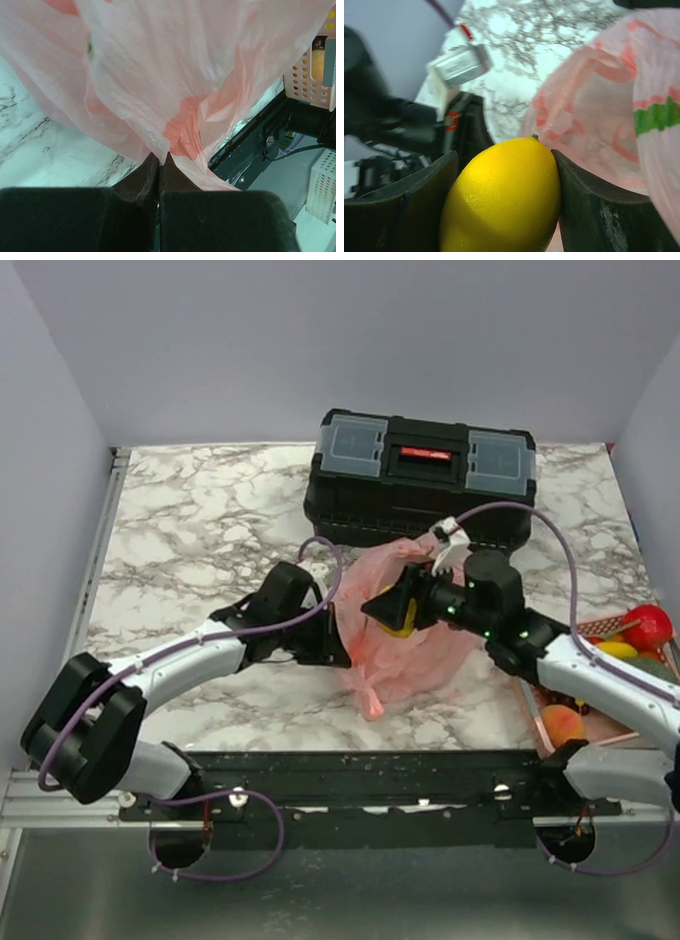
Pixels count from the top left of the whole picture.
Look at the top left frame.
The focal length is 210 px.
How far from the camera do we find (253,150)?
0.386 metres

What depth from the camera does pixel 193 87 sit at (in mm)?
196

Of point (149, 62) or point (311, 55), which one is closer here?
point (149, 62)

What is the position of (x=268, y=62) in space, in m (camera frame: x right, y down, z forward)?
(0.106, -0.071, 0.218)

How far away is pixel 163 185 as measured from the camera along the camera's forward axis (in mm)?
84

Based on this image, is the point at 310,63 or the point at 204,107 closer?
the point at 204,107

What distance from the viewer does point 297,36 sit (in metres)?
0.214

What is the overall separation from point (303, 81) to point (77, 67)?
359 millimetres

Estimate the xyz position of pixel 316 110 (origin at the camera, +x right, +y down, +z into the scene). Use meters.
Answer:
(0.279, -0.034, 0.385)

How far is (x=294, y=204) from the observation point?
69.9 cm

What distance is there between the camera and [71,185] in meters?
0.184

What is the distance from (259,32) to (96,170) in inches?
8.39

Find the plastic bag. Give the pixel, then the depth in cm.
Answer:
[157,68], 17.6 cm

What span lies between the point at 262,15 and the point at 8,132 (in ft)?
0.802

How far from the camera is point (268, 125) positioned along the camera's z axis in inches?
15.18

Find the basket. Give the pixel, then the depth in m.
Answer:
(305, 84), 0.350 m

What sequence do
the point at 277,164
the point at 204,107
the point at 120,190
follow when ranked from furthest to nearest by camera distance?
the point at 277,164
the point at 204,107
the point at 120,190

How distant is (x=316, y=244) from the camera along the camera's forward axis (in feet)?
6.027

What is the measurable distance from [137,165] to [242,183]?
9.95 inches
